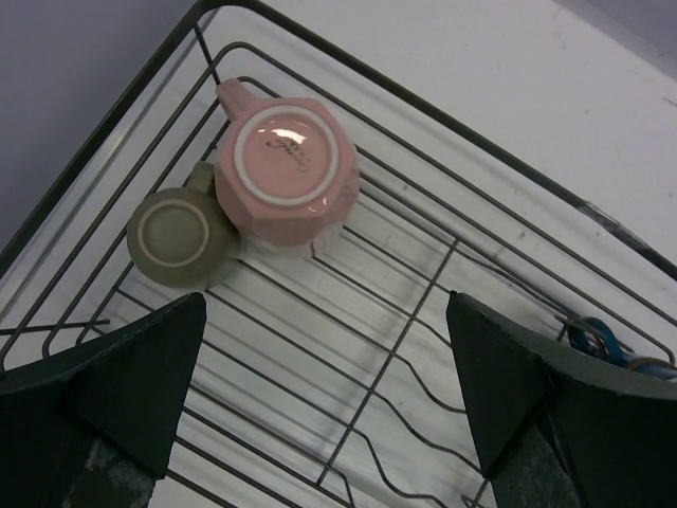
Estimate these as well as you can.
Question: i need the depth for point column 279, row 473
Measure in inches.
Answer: 11.9in

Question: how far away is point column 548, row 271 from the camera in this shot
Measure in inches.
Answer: 13.4in

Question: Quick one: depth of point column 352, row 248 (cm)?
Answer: 32.4cm

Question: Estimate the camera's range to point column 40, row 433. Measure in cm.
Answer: 7.2cm

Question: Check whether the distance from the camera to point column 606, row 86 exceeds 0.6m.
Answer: no

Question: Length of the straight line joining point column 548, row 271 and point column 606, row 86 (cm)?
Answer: 18.2cm

